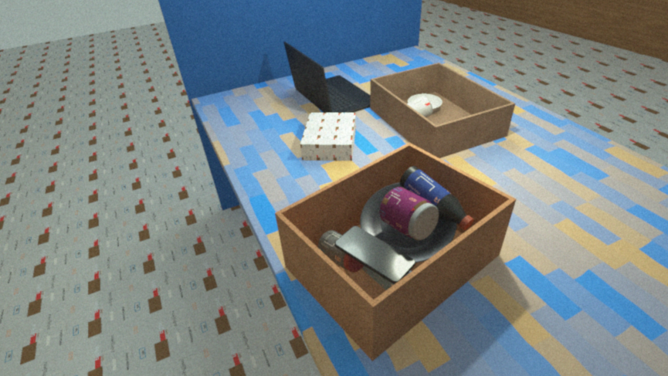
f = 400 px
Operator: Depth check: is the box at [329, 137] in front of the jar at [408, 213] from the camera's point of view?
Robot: No.
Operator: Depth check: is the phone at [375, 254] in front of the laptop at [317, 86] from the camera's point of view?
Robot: Yes.
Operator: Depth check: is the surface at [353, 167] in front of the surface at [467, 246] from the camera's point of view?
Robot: No.
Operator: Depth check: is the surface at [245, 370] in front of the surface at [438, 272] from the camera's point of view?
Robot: No.
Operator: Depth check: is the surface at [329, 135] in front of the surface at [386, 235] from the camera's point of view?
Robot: No.
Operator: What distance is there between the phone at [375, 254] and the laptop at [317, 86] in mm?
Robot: 831
